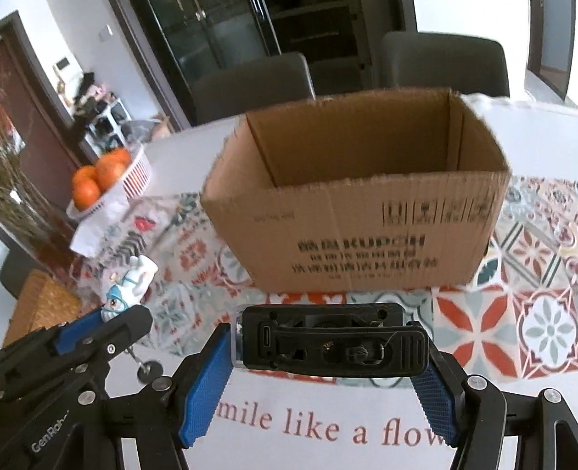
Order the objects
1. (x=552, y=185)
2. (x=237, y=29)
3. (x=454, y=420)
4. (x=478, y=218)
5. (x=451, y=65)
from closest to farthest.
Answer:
1. (x=454, y=420)
2. (x=478, y=218)
3. (x=552, y=185)
4. (x=451, y=65)
5. (x=237, y=29)

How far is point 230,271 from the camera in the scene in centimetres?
36.5

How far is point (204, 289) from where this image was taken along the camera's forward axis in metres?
0.360

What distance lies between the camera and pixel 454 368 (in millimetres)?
75

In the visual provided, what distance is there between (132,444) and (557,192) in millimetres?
684

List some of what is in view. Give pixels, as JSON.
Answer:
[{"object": "patterned cloth", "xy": [565, 267]}]

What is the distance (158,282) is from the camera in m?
0.396

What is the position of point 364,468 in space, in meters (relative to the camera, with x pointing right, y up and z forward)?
(0.060, -0.202, 0.177)

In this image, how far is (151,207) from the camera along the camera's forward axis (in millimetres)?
443

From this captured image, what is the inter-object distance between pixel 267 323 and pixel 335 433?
0.183m

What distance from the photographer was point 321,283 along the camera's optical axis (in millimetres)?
281

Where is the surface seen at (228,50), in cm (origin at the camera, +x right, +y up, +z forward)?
(-38.1, 108.2, 138.7)

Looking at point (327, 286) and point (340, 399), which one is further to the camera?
point (327, 286)

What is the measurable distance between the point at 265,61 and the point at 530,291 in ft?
2.449

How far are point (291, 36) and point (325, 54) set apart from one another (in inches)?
18.16

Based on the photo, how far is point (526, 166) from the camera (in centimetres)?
32.2

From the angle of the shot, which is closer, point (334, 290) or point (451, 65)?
point (334, 290)

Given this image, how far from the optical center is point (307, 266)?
10.16 inches
